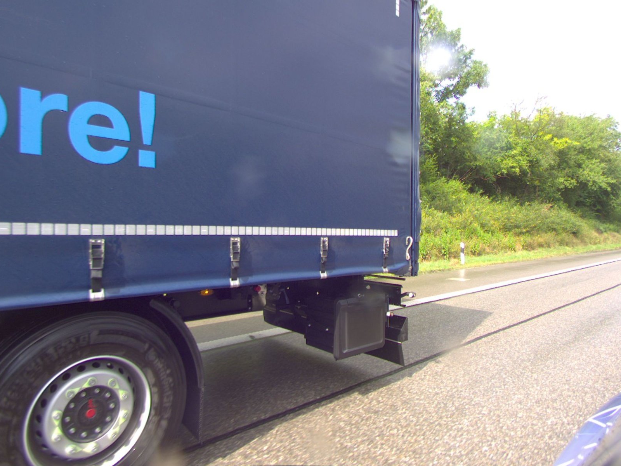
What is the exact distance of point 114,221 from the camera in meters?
1.83

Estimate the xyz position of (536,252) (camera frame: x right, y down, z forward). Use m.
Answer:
(14.68, 1.23, 25.89)

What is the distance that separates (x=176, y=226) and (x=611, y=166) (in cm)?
7110

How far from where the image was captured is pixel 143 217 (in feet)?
6.15

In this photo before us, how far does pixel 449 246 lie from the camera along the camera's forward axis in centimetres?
2142

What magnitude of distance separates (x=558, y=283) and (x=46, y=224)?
12.5 metres

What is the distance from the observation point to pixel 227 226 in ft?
7.52

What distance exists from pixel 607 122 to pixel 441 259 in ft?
137

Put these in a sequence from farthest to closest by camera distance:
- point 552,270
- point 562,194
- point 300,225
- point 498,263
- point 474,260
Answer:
point 562,194, point 474,260, point 498,263, point 552,270, point 300,225

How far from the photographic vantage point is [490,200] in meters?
33.9

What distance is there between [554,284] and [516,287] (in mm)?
1494

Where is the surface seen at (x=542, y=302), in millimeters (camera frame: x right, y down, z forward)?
(4814, 1388, 8333)

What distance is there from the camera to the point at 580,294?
374 inches

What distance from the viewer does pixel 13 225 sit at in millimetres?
1554

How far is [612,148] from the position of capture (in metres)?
52.4

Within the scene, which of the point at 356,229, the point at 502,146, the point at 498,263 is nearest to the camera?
the point at 356,229

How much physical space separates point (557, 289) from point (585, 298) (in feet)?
4.61

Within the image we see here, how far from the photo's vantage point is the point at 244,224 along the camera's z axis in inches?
93.4

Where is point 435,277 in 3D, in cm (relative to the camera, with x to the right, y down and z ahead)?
(385, 133, 1217)

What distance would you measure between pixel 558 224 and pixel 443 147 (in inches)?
494

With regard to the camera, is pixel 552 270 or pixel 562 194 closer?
pixel 552 270

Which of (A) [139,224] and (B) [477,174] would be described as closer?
(A) [139,224]

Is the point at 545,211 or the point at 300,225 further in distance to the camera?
the point at 545,211
